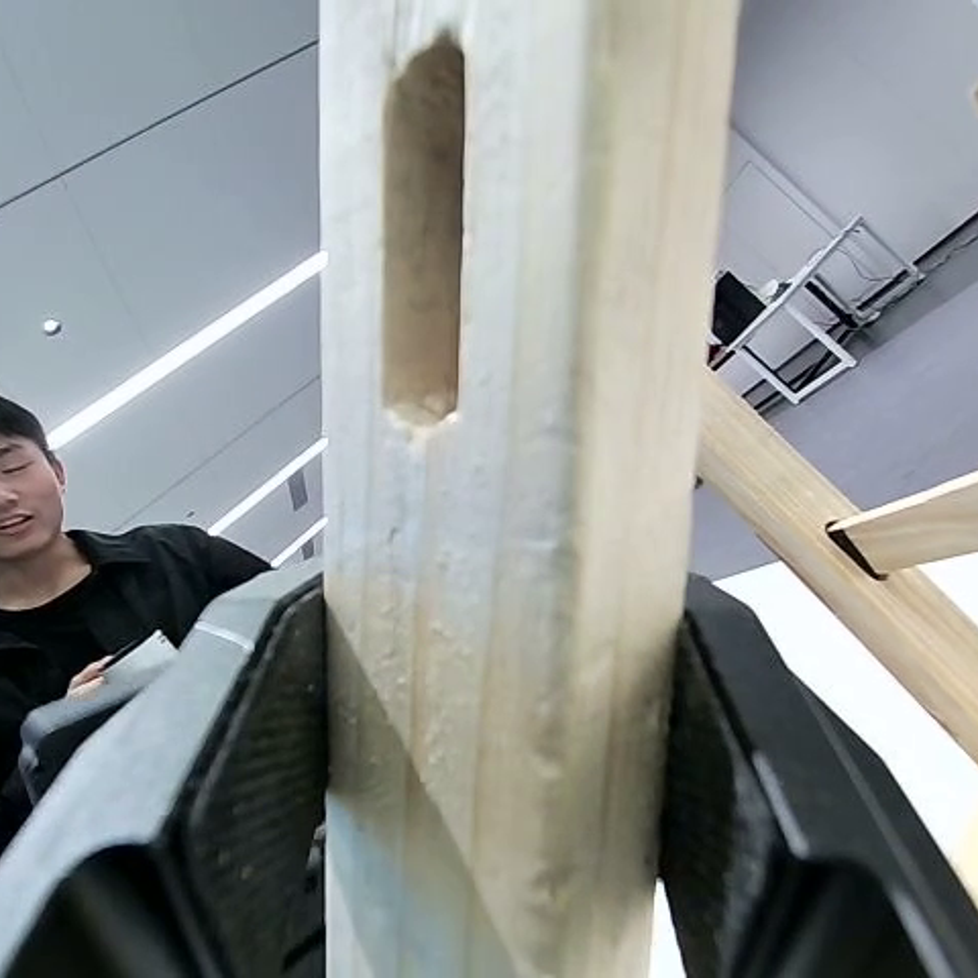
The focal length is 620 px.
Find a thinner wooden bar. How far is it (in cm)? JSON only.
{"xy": [524, 153], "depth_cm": 5.7}
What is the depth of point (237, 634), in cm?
6.7
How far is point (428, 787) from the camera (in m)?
0.07
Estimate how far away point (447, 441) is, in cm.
6.3
